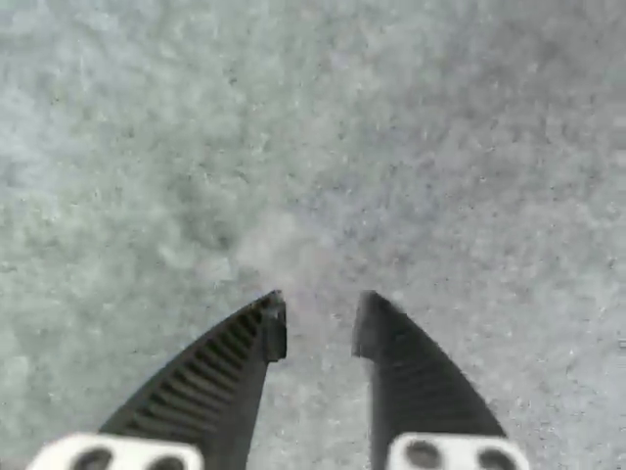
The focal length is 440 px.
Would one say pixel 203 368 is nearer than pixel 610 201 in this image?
Yes

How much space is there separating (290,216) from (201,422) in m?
0.14

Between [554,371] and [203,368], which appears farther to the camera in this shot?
[554,371]

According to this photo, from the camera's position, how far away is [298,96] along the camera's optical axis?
0.657 ft

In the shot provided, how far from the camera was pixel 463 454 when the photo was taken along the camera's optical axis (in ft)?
0.24

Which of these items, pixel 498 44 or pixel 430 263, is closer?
pixel 498 44

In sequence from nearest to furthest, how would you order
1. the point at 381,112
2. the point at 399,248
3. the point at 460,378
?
1. the point at 460,378
2. the point at 381,112
3. the point at 399,248

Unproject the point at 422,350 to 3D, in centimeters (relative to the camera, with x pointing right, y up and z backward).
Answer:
(2.7, -2.8, -10.5)

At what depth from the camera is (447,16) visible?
0.651 ft

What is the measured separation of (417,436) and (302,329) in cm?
15.8

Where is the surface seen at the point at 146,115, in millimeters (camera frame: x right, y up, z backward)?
(-71, 50, -195)

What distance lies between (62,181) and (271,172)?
0.09 m

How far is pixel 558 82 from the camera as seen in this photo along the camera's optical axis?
21.3cm

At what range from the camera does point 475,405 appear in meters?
0.09

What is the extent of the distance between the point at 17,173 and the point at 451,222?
0.20 metres

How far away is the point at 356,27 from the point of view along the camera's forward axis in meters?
0.20

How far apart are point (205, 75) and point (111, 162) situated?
5.7 cm

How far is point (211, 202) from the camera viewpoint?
8.22 inches

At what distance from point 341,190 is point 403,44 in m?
0.07

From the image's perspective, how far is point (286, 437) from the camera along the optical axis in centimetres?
25.3

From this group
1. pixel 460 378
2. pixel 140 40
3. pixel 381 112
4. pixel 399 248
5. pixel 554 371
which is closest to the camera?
pixel 460 378

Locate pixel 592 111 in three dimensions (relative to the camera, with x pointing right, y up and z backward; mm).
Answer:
(139, 58, -218)

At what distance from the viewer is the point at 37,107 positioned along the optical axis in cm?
19.0
